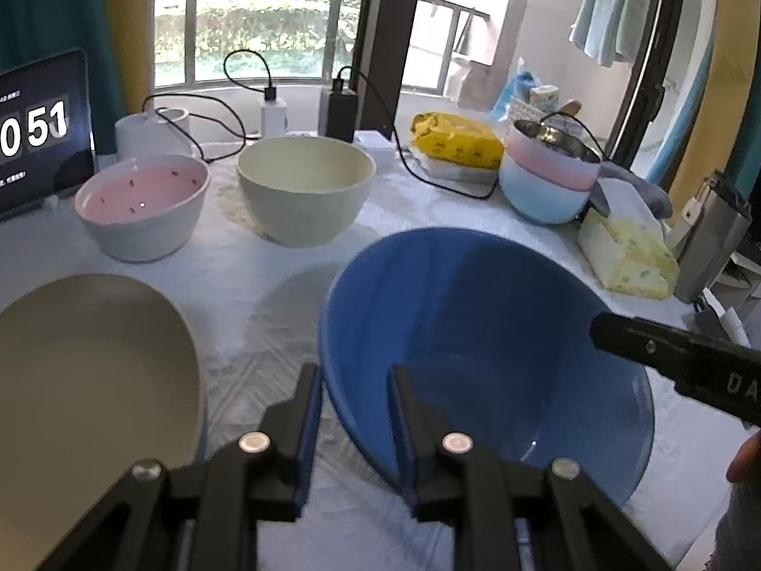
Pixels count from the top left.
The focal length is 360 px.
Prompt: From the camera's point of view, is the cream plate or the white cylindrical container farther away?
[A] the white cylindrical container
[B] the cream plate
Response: [A]

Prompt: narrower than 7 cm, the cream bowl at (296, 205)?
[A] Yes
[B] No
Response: [B]

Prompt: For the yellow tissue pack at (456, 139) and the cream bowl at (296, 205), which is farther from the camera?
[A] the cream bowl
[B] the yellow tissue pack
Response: [B]

